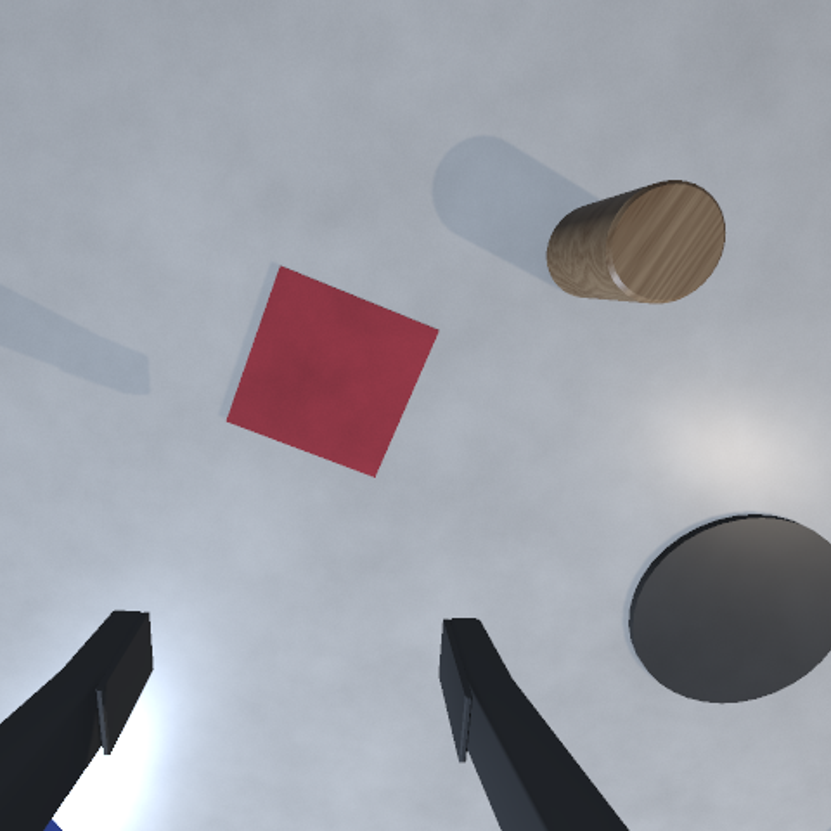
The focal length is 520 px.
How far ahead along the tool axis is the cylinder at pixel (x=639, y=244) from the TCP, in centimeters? 6.2 centimeters
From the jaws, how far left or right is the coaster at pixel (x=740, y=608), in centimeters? right: 20.3 centimeters
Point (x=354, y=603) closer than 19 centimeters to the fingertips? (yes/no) yes
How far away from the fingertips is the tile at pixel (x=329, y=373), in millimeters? 124 millimeters
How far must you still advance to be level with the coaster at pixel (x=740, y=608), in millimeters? 114 millimeters
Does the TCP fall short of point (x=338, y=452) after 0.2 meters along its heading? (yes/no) no
